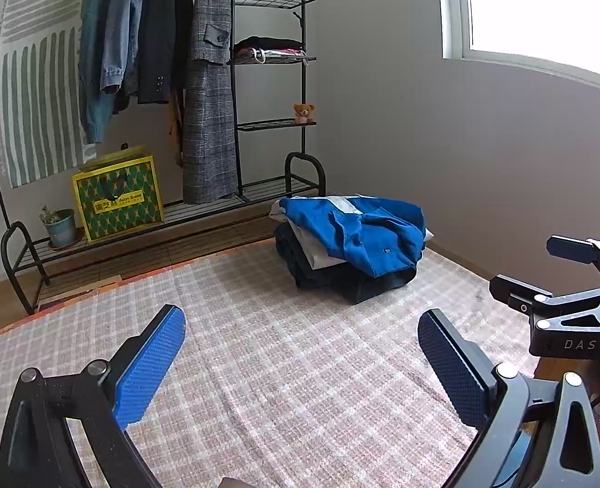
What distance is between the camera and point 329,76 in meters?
1.52

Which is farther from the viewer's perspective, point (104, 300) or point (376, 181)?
point (376, 181)

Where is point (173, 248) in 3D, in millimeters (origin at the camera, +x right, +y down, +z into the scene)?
(-627, 26, 1294)

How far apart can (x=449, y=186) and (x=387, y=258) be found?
0.82m

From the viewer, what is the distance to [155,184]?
94.0 centimetres

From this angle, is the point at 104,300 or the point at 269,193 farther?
the point at 269,193

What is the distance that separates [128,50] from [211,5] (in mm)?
304

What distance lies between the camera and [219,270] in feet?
2.02

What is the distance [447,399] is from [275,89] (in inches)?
64.68

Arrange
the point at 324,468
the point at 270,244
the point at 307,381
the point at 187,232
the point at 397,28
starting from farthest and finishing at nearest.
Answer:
the point at 187,232 > the point at 397,28 > the point at 270,244 > the point at 307,381 > the point at 324,468

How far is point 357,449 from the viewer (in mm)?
272

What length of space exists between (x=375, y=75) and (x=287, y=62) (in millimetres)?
471

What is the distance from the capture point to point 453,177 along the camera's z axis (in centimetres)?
108.1

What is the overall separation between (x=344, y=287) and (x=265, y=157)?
1265mm

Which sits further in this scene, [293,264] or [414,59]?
[414,59]

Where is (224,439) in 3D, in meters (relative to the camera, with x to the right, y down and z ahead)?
(-0.095, 0.250, 0.284)

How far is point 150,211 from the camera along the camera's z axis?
3.176ft

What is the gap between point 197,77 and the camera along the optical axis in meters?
0.75

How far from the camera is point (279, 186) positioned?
1448 mm

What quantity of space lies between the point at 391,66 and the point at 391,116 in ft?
0.86

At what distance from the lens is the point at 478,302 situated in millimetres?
498

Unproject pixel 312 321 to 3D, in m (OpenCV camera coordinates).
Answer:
(0.021, 0.135, 0.478)

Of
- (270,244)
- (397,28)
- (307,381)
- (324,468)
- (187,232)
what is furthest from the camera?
(187,232)
